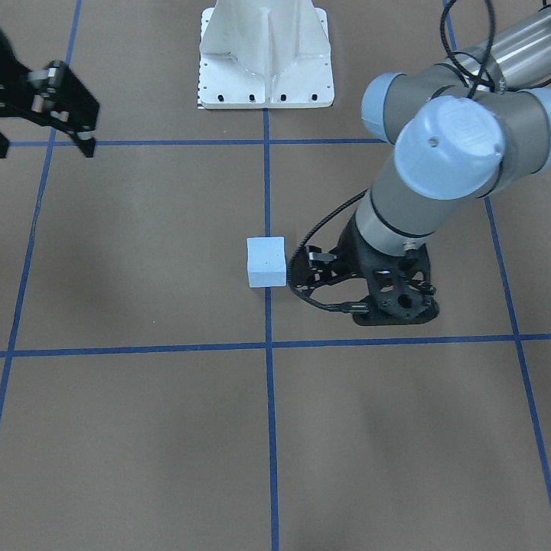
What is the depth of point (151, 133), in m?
0.998
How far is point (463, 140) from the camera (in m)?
0.400
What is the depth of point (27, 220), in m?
0.906
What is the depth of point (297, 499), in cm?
74.6
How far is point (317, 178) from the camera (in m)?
0.970
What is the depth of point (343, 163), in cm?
98.4
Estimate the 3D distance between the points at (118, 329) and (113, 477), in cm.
22.1
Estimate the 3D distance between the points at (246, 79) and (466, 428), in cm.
75.4
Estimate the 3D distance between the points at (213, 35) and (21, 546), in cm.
90.2
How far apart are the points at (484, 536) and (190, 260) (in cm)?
60.8
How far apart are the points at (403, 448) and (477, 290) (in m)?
0.295
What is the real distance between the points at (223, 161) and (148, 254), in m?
0.226
